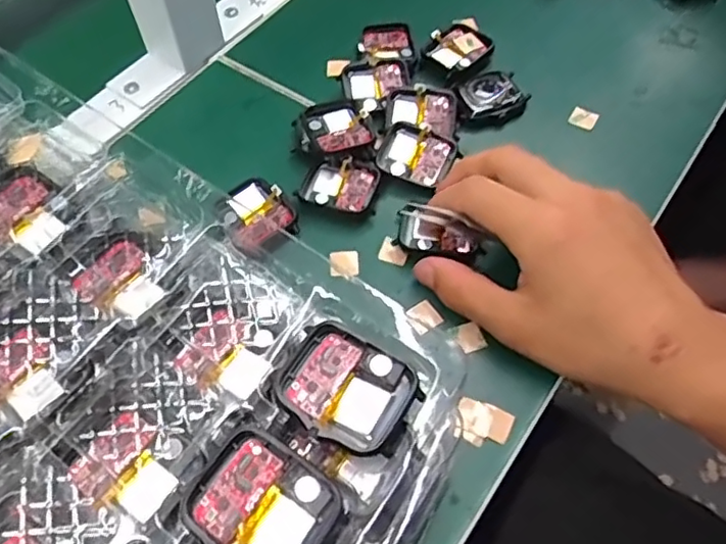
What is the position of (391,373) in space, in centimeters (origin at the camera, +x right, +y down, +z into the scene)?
(1.0, 3.5, 21.9)

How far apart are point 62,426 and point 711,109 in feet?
1.325

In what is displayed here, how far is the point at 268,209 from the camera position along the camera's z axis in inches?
13.95

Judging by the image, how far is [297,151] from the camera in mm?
376

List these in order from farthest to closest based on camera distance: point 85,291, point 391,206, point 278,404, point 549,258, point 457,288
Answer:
point 391,206 → point 457,288 → point 549,258 → point 85,291 → point 278,404

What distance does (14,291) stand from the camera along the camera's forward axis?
23.5cm

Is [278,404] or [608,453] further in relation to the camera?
[608,453]

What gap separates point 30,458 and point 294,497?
91mm

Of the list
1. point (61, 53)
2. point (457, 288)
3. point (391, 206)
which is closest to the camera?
point (457, 288)

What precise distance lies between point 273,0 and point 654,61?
275 mm

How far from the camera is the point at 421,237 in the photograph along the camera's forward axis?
342 mm

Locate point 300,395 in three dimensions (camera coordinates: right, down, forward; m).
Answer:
(-0.022, 0.042, 0.215)

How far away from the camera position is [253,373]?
23.4cm

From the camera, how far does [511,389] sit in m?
0.307

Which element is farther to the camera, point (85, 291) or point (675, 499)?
point (675, 499)

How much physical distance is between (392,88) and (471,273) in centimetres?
15.3

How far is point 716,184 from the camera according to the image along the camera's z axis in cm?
75.7

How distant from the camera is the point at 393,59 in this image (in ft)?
1.337

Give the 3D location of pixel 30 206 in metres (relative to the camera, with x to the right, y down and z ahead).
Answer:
(-0.143, -0.028, 0.261)

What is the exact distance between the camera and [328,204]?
13.95 inches

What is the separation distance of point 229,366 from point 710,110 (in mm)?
344

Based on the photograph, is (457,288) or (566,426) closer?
(457,288)
